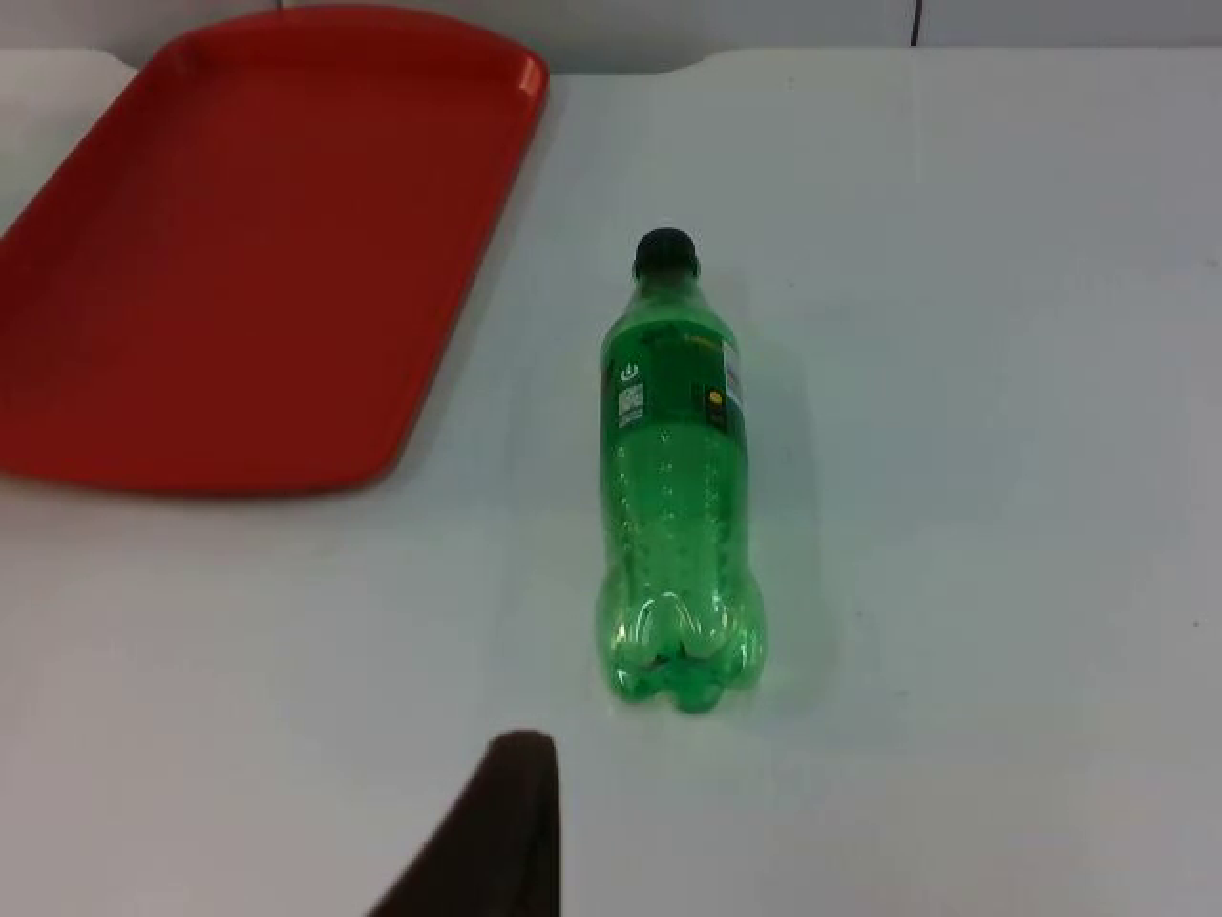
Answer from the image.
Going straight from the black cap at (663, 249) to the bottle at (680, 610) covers 20.3 centimeters.
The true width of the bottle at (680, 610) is 5.6 centimeters.
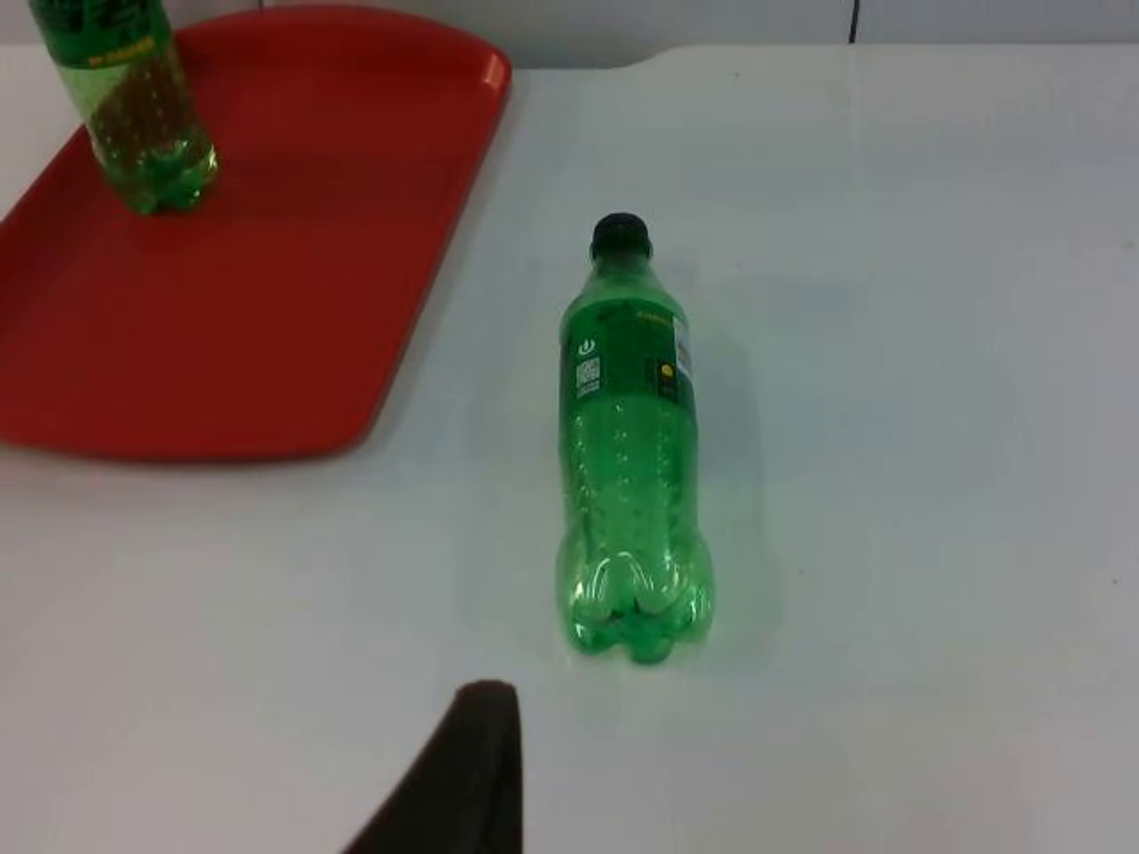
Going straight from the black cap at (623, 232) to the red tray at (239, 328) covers 20.9 centimeters.
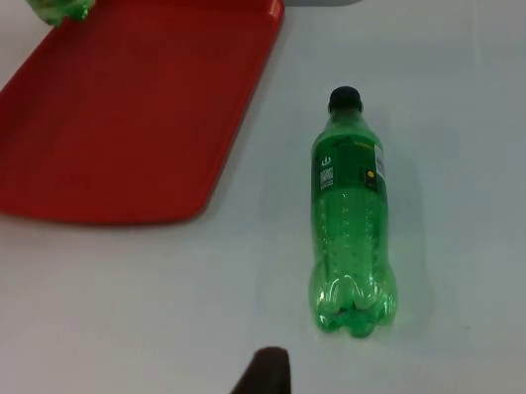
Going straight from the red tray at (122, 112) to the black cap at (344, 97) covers 23.1 centimeters.
